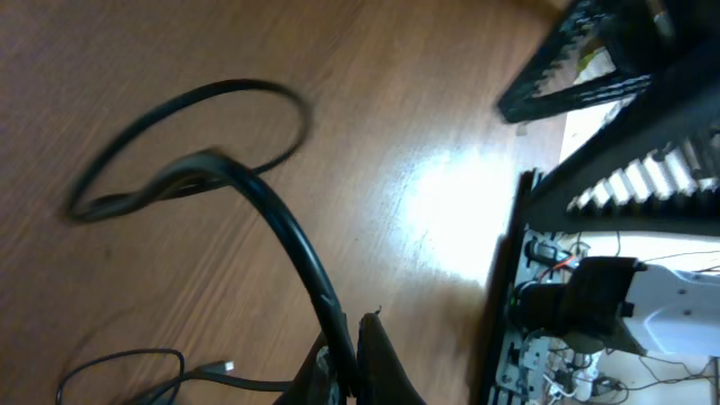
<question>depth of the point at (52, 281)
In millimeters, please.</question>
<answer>317mm</answer>
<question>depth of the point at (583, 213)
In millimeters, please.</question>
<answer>120mm</answer>
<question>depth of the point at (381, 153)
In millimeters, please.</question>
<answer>466mm</answer>
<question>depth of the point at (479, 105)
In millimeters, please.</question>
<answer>546mm</answer>
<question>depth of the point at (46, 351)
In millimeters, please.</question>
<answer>305mm</answer>
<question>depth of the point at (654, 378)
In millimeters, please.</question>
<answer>1614mm</answer>
